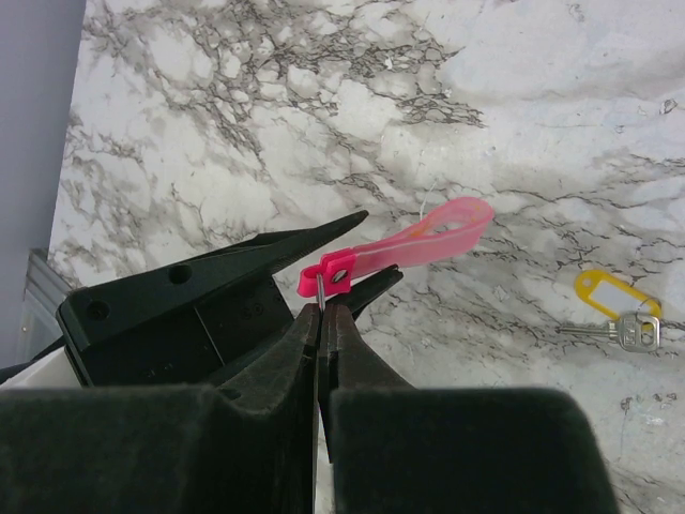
Less than 10 inches from the camera: is that where the surface at [41, 274] is?
[A] Yes
[B] No
B
Which sits further from the lens, the surface at [468, 21] or the surface at [30, 123]?
[A] the surface at [30, 123]
[B] the surface at [468, 21]
A
Based on this photo, what's the distance between the surface at [30, 123] and the surface at [637, 100]?
[A] 27.6 inches
[B] 46.1 inches
[C] 16.6 inches
A
